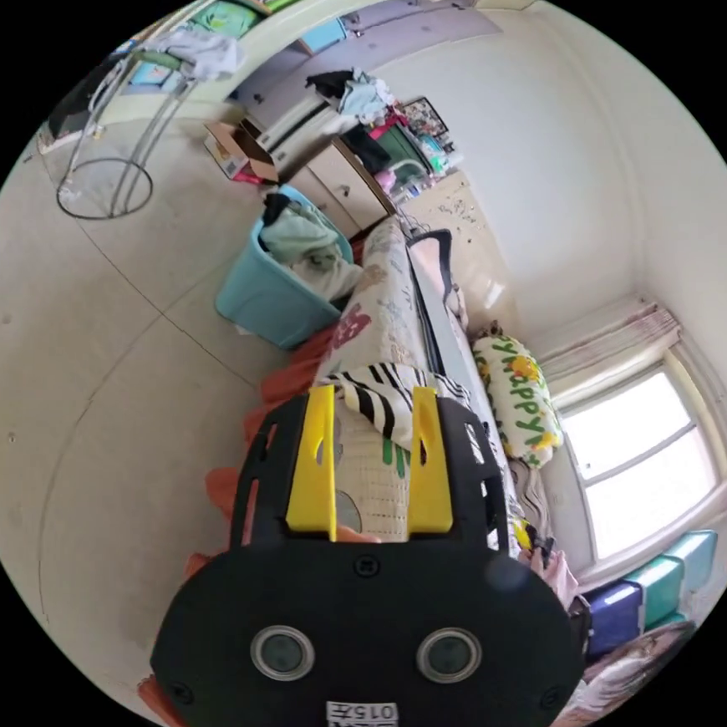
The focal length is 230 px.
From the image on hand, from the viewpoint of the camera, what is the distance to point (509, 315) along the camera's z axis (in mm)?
2136

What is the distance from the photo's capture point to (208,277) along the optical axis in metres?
0.655

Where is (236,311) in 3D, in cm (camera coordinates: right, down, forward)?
(-37.8, -16.0, 63.7)

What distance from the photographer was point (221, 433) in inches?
19.71

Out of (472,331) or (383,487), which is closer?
(383,487)

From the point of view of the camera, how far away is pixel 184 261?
0.590 metres

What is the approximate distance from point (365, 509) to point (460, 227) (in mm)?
2049

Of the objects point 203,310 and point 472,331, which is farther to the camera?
point 472,331

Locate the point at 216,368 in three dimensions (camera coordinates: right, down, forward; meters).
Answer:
(-0.402, 0.008, 0.567)

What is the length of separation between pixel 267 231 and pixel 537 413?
1.832 meters

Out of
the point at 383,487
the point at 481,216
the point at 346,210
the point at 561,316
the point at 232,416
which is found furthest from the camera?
the point at 561,316

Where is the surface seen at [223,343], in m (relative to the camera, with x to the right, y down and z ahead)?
(-0.409, -0.063, 0.618)

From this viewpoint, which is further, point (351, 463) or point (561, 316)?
point (561, 316)

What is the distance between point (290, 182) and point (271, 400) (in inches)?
50.36

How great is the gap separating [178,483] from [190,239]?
0.769 metres

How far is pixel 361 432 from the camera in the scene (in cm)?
24.5

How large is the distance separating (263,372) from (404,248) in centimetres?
78.4

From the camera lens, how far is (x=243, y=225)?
2.934 feet

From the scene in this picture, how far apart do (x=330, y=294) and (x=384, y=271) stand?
207 millimetres

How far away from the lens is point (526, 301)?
6.627 feet

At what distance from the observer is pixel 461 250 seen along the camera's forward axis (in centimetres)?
173.8

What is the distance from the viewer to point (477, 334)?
2.120m

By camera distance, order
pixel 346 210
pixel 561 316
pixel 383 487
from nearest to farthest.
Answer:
pixel 383 487, pixel 346 210, pixel 561 316
